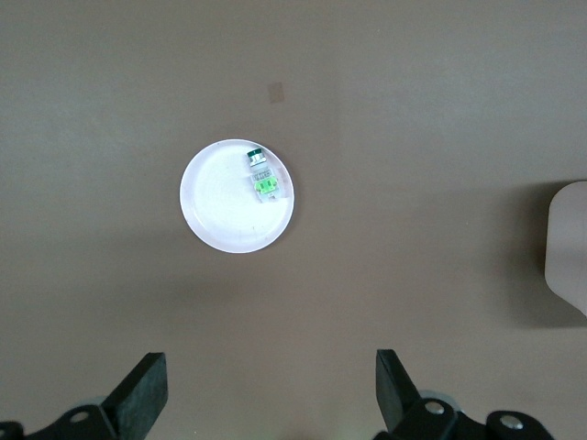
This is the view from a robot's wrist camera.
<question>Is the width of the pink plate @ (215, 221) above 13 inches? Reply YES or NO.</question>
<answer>NO</answer>
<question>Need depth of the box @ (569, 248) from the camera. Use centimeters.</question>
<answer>I'd say 53 centimeters.</answer>
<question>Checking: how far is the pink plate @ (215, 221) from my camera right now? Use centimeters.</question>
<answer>Approximately 60 centimeters.</answer>
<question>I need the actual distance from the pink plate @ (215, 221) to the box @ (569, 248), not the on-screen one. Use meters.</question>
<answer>Close to 0.55 meters.</answer>
